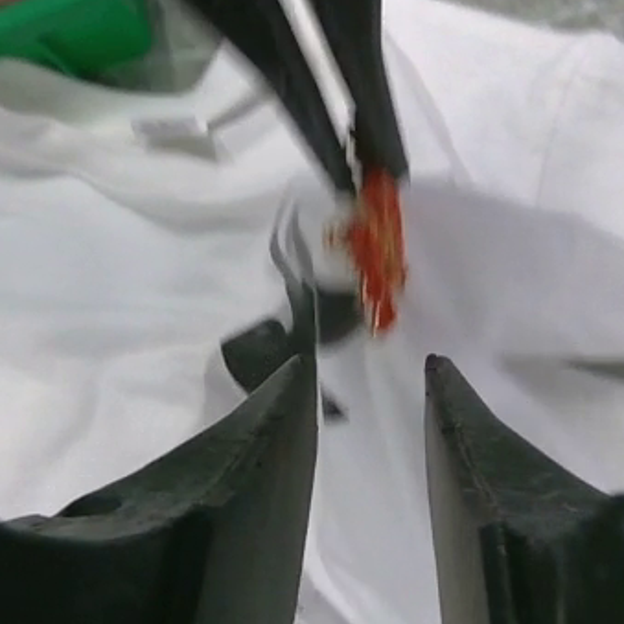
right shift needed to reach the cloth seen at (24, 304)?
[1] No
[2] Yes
1
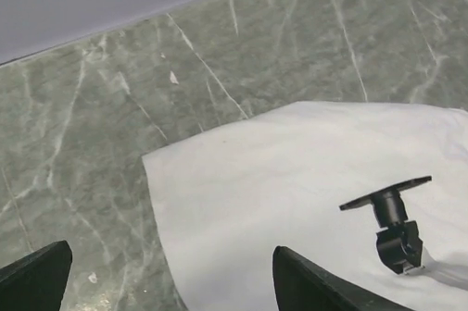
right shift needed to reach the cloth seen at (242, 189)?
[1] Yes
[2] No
1
